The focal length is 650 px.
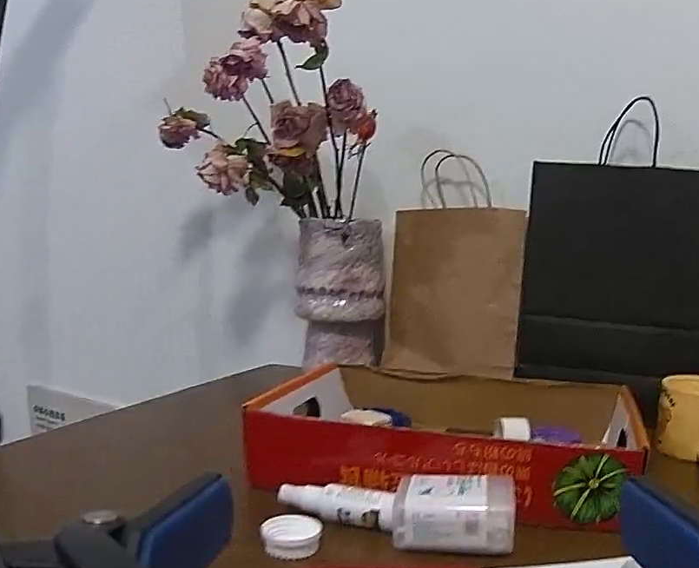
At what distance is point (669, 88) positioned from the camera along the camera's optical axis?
791mm

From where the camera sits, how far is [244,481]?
0.541 meters

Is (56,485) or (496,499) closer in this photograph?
(496,499)

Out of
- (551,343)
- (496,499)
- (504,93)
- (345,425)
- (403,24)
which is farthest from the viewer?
(403,24)

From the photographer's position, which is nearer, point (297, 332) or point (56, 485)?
point (56, 485)

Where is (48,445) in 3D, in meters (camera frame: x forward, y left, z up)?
(0.601, 0.314, -0.159)

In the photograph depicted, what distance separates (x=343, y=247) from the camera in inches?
35.45

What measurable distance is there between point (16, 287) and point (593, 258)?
4.369 feet

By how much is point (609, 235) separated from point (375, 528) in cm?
48.1

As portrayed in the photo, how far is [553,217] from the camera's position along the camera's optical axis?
0.777m

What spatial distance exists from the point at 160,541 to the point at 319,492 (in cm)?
38.8

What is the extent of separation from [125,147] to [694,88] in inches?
41.22

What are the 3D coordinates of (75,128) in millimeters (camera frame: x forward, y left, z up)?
(1332, 617, 352)

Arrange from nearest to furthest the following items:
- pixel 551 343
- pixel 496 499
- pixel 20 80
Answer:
pixel 496 499
pixel 551 343
pixel 20 80

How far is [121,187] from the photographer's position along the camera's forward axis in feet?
4.148

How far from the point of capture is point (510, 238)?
0.848m

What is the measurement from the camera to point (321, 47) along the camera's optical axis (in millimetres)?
746

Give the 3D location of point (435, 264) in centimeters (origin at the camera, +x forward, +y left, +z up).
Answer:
(90.3, -12.0, 2.8)

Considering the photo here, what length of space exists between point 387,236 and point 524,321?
28.0cm

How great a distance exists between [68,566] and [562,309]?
757mm

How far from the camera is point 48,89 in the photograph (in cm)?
138.0

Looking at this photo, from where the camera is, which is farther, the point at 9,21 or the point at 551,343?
the point at 9,21

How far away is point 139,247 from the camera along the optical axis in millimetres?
1246
